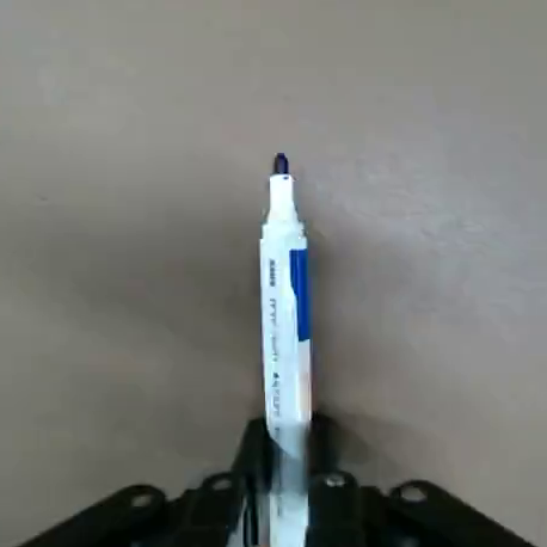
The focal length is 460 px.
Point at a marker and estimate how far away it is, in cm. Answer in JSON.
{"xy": [284, 241], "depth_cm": 13.4}
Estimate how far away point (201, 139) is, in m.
0.149
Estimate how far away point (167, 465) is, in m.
0.156
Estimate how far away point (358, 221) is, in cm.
15.0
